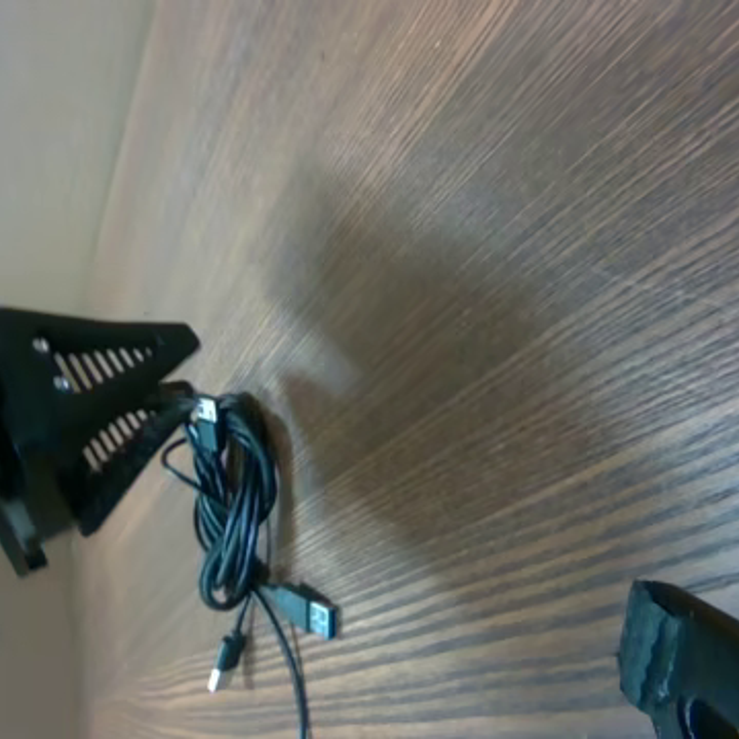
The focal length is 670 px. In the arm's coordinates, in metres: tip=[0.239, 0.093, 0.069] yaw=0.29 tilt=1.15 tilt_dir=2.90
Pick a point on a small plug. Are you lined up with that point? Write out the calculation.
Small plug: pixel (230, 647)
Where the gripper would land, going straight down: (684, 553)
Error right in the picture ~ -0.254 m
Error up in the picture ~ -0.099 m
Picture right, in the arm's axes = (cos(yaw), sin(yaw)) = (cos(0.29), sin(0.29)) = (0.958, 0.286)
Picture up, in the arm's axes = (-sin(yaw), cos(yaw)) = (-0.286, 0.958)
Move = error right * picture right + error up * picture up = -0.254 * (0.958, 0.286) + (-0.099) * (-0.286, 0.958) = (-0.215, -0.167) m
New position = tip + move = (0.239, 0.093) + (-0.215, -0.167) = (0.024, -0.074) m
Distance to move = sqrt((-0.215)**2 + (-0.167)**2) = 0.272 m
Lined up (within 0.02 m)? 0.272 >= 0.02, so no
